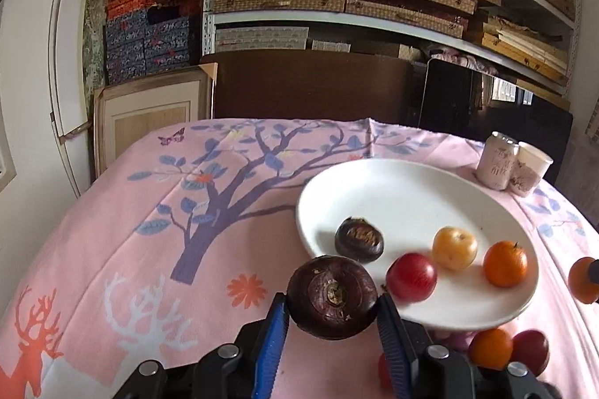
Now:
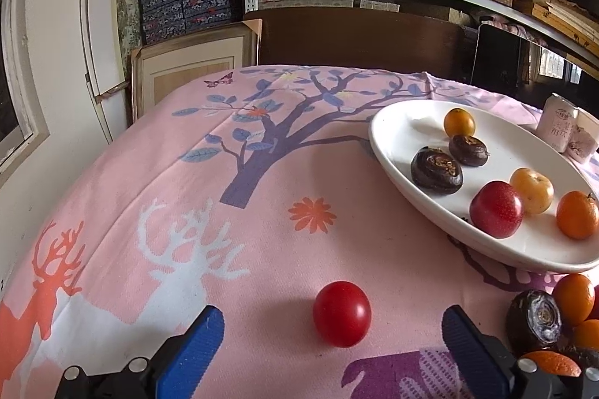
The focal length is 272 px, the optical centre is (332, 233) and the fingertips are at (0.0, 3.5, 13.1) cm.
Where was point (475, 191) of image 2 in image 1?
[394, 257]
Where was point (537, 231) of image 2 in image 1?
[460, 286]
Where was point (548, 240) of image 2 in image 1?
[470, 293]
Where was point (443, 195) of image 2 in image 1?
[365, 263]
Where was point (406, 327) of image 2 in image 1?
[325, 386]
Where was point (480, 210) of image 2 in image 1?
[393, 280]
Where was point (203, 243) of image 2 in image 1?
[159, 317]
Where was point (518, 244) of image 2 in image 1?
[433, 307]
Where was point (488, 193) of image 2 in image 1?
[400, 265]
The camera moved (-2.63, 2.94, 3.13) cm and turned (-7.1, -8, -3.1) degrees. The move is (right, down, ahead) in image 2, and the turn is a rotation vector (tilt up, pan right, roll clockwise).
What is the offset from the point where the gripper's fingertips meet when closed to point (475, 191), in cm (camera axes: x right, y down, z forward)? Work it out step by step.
Same point in image 1: (394, 257)
Lens distortion: too large to triangulate
Depth by eye ≈ 21.1 cm
Right of the camera ≈ 12.4 cm
Down from the camera ≈ -3.7 cm
Offset = (right, down, depth) - fingertips = (12.4, -3.7, 21.1) - (0.0, 3.5, 13.1) = (12.4, -7.2, 8.0) cm
Would closing now pinch that exact spot? no
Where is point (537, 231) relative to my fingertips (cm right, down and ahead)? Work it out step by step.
Same point in image 1: (460, 286)
Lens distortion: too large to triangulate
Depth by eye ≈ 18.1 cm
Right of the camera ≈ 17.3 cm
Down from the camera ≈ -0.2 cm
Offset = (right, down, depth) - fingertips = (17.3, -0.2, 18.1) - (0.0, 3.5, 13.1) = (17.3, -3.7, 5.0) cm
Would closing now pinch that exact spot? no
